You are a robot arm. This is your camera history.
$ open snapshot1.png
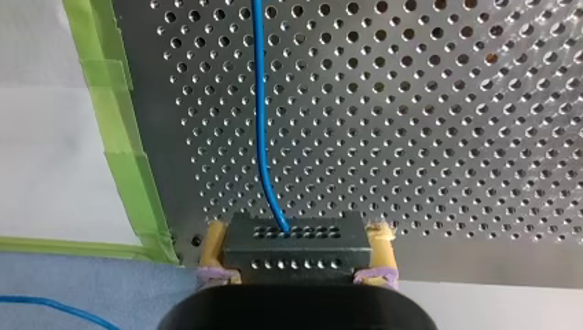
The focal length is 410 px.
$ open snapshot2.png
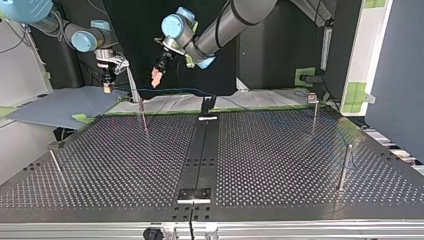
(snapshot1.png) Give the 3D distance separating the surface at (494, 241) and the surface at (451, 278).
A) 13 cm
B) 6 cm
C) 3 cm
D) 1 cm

B

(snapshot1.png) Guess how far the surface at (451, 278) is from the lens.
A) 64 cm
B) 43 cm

B

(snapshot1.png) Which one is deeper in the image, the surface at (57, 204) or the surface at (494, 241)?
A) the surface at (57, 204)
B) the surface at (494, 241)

A

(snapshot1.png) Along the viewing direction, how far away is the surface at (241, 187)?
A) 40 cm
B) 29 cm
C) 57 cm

A

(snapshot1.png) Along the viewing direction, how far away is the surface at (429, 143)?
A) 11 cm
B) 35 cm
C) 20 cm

B

